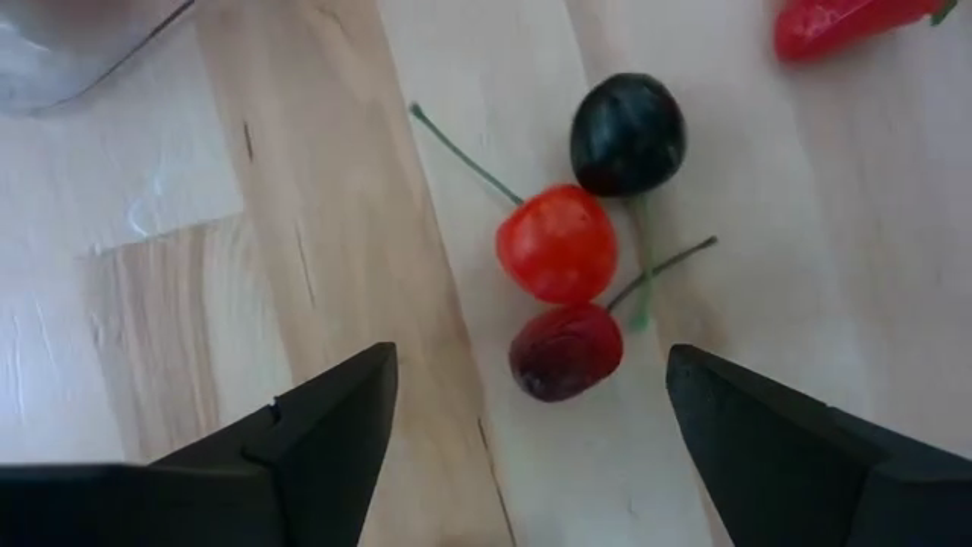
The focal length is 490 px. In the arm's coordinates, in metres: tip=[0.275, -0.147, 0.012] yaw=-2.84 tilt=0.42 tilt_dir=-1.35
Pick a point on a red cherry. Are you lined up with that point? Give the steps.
Red cherry: pixel (568, 344)
Spot straight below the gripper: (535, 364)
Error right in the picture ~ 0.006 m
Error up in the picture ~ 0.005 m
Picture right, in the arm's axes = (cos(yaw), sin(yaw)) = (cos(-2.84), sin(-2.84)) = (-0.955, -0.297)
Picture up, in the arm's axes = (-sin(yaw), cos(yaw)) = (0.297, -0.955)
Move = error right * picture right + error up * picture up = 0.006 * (-0.955, -0.297) + 0.005 * (0.297, -0.955) = (-0.004, -0.007) m
Goal = tip + move = (0.275, -0.147) + (-0.004, -0.007) = (0.271, -0.154) m
Length of the move = sqrt((-0.004)**2 + (-0.007)**2) = 0.008 m
Lined up (within 0.02 m)? 0.008 < 0.02, so yes
